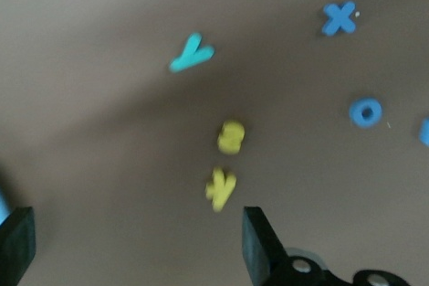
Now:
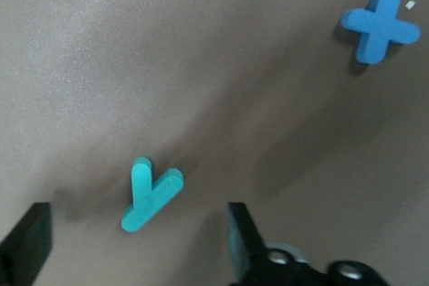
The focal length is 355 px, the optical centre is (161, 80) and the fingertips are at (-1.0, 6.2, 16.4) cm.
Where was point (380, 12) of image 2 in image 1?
[342, 11]
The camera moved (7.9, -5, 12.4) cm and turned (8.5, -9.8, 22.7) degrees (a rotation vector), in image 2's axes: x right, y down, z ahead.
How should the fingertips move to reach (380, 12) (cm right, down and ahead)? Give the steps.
Match in image 1: (342, 11)
Lens distortion: small
Corrected for the turn = (342, 11) rotated by (-8.5, 9.8, -22.7) degrees = (382, -22)
Parallax in y = -22 − 12 = -34 px
Pixels from centre = -22 − 80 = -102 px
Depth = (focal length × move down − pixels from centre × move ahead) ÷ parallax = (355 × (-5) − (-102) × 12.4) ÷ (-34) = (-1775 − (-1264.8)) ÷ (-34) = -510.2 ÷ (-34) = 15.0 cm
Right of the camera = (x − centre x) × depth ÷ focal length = (380 − 161) × 15.0 ÷ 355 = 9.3 cm
Down from the camera = (y − centre y) × depth ÷ focal length = (12 − 80) × 15.0 ÷ 355 = -2.9 cm
Offset = (right, down, depth) − fingertips = (9.3, -2.9, 15.0) − (-1.0, 6.2, 16.4) = (10.3, -9.1, -1.4) cm
Between the fingers? no
